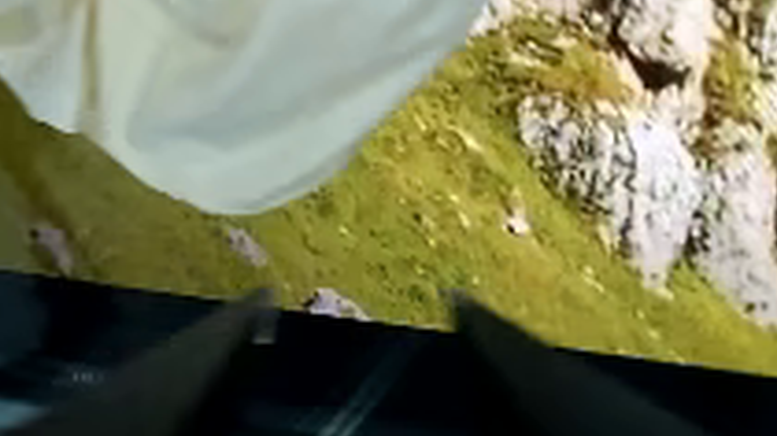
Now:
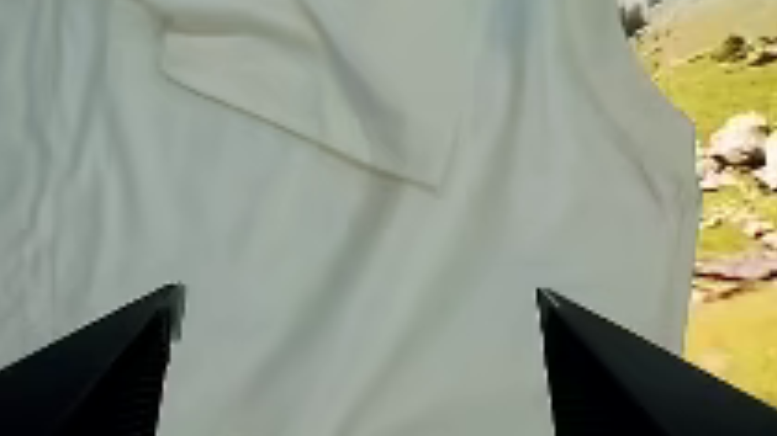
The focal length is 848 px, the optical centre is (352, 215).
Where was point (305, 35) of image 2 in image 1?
out of view
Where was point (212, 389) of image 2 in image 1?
[201, 178]
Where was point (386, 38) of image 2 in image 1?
out of view
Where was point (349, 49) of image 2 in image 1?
out of view
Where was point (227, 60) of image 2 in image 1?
out of view
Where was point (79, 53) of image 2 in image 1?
out of view
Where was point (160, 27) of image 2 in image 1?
out of view
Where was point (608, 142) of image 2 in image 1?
out of view
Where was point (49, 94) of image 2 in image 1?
out of view
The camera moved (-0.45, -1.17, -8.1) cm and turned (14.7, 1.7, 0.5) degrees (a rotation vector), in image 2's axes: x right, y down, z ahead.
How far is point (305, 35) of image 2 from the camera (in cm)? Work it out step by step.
In image 1: out of view, so can't triangulate
Estimated depth ≈ 46.0 cm
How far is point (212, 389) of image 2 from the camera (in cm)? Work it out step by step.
In image 1: (201, 178)
Lens distortion: small
Corrected for the turn = (201, 178) rotated by (-14.7, -1.7, -0.5) degrees = (172, 400)
Parallax in x = 172 − 212 = -40 px
Pixels from centre = 172 − 352 = -180 px
Depth = (focal length × move right − pixels from centre × move ahead) ÷ parallax = (848 × (-0.45) − (-180) × (-8.1)) ÷ (-40) = (-381.6 − 1458) ÷ (-40) = -1839.6 ÷ (-40) = 46.0 cm
